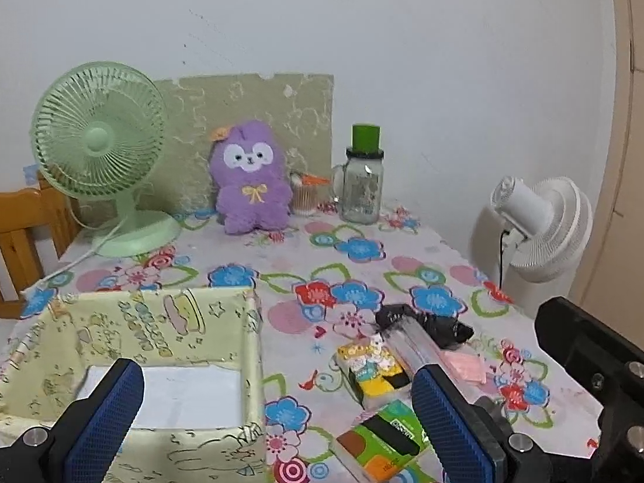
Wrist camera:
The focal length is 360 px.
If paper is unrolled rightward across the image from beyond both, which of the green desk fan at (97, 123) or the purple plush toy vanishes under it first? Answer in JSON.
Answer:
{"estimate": "the green desk fan"}
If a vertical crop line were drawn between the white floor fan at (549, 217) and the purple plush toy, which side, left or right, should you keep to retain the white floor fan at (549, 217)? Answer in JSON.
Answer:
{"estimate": "right"}
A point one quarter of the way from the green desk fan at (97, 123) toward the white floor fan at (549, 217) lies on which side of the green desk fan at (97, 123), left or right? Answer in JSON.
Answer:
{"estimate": "right"}
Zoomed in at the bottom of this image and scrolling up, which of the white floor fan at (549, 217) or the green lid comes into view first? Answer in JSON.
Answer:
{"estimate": "the white floor fan"}
